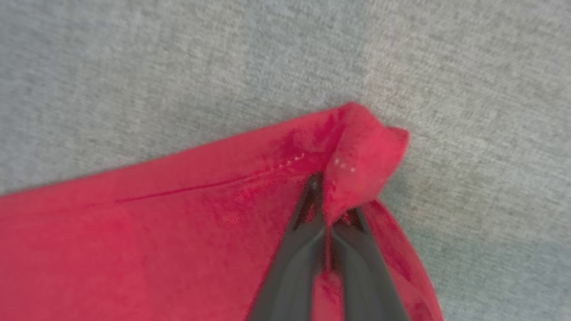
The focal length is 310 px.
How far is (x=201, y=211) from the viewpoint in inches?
3.95

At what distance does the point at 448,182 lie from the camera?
91mm

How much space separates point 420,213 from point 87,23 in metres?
0.114

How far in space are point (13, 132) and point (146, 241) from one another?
0.055 meters

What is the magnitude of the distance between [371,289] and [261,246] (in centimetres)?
4.6

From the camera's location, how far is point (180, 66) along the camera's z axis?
9.1cm

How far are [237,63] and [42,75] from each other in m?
0.060

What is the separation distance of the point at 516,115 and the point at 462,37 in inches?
1.10

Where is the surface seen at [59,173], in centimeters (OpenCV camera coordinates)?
(-7.4, 0.4, 10.7)

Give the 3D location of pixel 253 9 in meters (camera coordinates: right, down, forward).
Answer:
(-0.009, -0.041, 0.084)

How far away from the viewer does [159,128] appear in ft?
0.320

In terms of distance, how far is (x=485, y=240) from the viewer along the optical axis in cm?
9.5

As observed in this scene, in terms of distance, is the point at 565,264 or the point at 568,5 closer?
the point at 568,5

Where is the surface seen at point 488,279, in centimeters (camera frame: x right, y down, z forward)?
(6.9, 4.1, 9.9)

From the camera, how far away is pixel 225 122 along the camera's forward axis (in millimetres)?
94

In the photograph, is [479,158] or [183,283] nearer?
[479,158]

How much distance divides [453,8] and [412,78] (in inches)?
0.82

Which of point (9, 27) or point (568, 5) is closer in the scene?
point (568, 5)

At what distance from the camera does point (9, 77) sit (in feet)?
0.326

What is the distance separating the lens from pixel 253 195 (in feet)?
0.318

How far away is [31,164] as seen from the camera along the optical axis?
4.24 inches
